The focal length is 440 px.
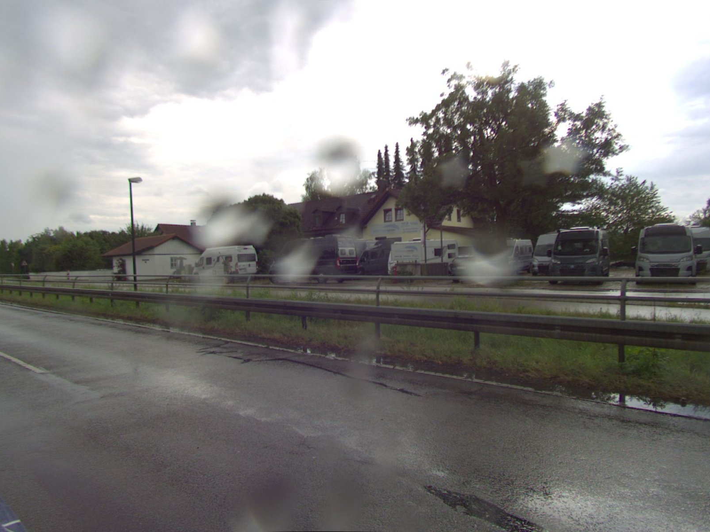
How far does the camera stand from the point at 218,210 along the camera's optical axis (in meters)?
37.9

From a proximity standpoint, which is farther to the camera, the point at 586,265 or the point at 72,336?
the point at 586,265

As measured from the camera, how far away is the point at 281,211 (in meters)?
36.2

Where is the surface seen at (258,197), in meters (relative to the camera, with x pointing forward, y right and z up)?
(35.84, -7.92, 5.45)

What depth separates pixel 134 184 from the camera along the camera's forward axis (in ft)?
63.4

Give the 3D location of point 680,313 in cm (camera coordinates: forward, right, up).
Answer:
(833, 579, -82)

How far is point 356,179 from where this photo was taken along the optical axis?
7740cm

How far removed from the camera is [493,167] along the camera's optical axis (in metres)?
21.7

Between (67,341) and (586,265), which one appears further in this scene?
(586,265)

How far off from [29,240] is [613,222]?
3180 inches

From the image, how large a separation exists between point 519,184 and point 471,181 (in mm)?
2923

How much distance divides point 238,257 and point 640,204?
49.9 metres

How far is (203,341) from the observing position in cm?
1128

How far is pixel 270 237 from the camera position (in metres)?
35.6

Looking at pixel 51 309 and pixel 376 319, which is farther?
pixel 51 309

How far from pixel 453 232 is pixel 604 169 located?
14.1m

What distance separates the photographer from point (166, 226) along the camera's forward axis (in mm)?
60245

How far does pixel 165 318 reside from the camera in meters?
12.1

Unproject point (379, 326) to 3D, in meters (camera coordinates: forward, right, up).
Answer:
(8.67, 0.47, -1.14)

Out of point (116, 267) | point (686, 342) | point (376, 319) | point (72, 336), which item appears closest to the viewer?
point (686, 342)

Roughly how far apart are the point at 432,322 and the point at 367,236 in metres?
32.6

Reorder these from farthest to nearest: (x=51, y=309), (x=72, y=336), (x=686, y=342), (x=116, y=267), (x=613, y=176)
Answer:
(x=116, y=267)
(x=613, y=176)
(x=51, y=309)
(x=72, y=336)
(x=686, y=342)

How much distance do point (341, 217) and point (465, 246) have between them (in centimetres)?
1309
